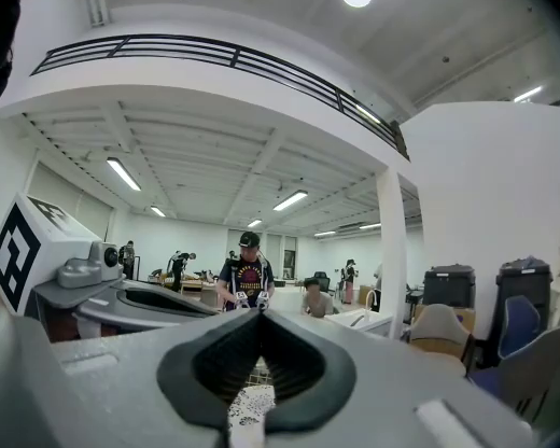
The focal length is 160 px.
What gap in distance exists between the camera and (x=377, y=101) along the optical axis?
160.99 inches

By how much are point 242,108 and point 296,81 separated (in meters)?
1.135

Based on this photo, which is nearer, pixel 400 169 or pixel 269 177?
pixel 400 169

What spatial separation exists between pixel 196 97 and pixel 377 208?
14.724 feet

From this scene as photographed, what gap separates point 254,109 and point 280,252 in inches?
203.99

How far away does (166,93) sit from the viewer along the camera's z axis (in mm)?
922

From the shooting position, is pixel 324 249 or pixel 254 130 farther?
pixel 324 249

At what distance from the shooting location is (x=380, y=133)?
243.7cm

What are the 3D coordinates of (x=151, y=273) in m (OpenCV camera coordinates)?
(-4.208, 1.620, 4.228)

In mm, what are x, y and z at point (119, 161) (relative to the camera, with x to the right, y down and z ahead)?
(-2232, -928, 1560)

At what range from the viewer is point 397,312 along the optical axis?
5.044ft

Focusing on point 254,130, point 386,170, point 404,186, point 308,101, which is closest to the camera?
point 308,101

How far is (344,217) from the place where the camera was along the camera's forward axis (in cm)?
500.0

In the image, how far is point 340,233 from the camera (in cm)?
568.5

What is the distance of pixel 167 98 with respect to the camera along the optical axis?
978 millimetres

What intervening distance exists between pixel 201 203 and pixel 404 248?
443.2 cm

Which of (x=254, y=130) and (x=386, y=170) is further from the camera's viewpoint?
(x=386, y=170)

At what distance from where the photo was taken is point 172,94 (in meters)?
0.948

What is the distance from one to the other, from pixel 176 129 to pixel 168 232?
419.7 centimetres

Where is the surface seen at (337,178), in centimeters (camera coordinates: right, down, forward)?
(102.9, -81.0, 280.0)

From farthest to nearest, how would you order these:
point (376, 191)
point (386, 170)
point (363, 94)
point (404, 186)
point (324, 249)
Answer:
point (324, 249) > point (363, 94) > point (376, 191) > point (404, 186) > point (386, 170)

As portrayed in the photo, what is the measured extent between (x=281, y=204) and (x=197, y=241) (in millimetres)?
3362

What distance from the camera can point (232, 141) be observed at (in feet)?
6.245
